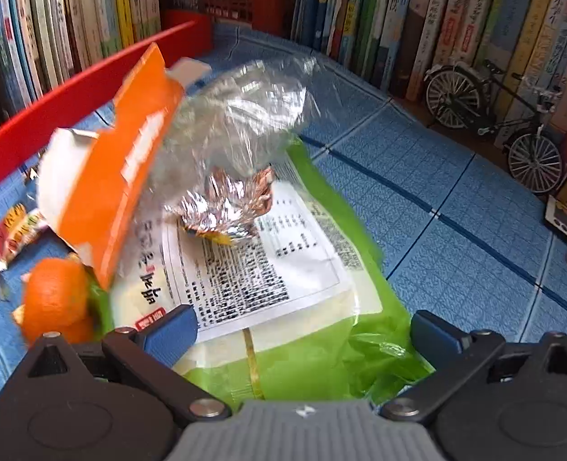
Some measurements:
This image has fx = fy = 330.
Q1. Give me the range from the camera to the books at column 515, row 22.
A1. 0.218 metres.

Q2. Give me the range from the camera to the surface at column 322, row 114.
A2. 0.314 metres.

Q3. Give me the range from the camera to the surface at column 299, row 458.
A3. 0.044 metres.

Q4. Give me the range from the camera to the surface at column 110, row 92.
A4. 0.331 metres.

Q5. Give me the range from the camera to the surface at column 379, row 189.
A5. 0.260 metres.

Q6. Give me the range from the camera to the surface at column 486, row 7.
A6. 0.223 metres.

